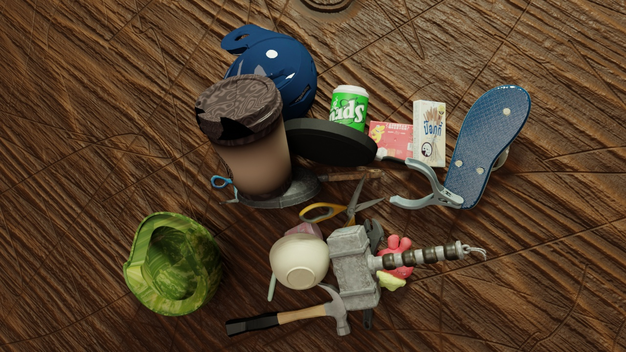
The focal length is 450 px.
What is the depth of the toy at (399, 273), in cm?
105.3
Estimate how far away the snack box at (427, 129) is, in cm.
102.6
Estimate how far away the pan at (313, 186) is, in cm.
106.7
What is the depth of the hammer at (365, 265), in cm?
97.1
